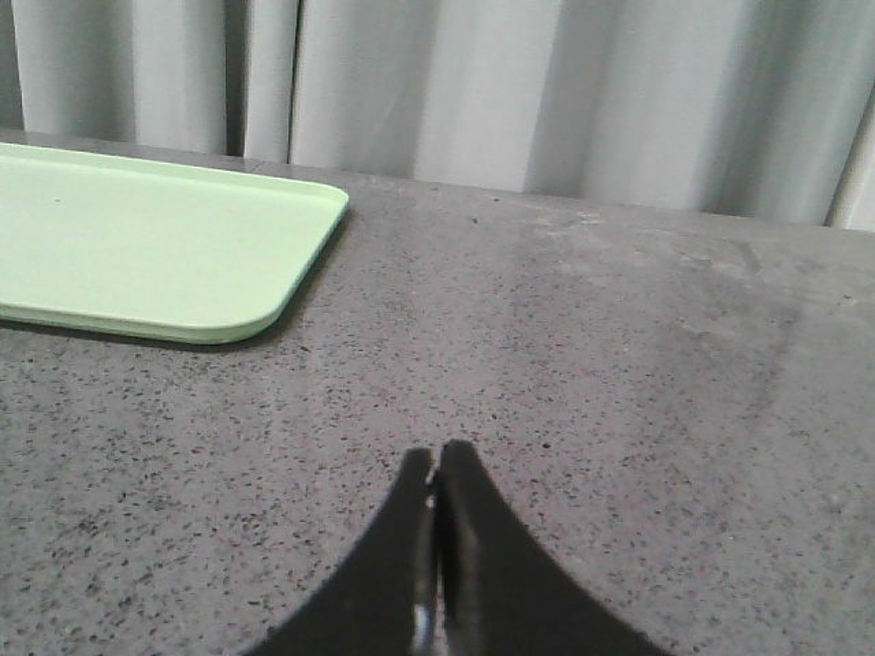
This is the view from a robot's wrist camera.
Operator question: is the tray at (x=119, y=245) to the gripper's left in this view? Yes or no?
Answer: Yes
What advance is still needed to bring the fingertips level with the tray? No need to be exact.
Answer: 12 inches
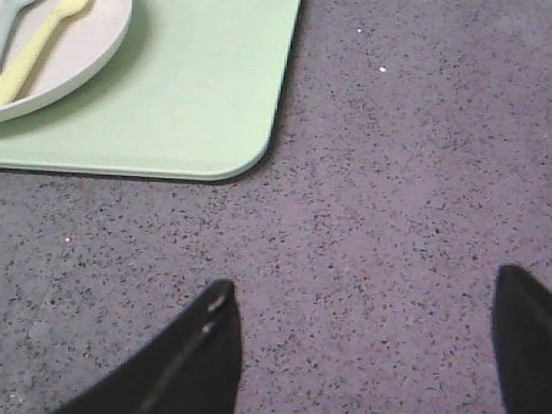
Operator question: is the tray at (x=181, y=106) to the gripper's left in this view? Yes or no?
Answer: Yes
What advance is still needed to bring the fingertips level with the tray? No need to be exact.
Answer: 12 inches
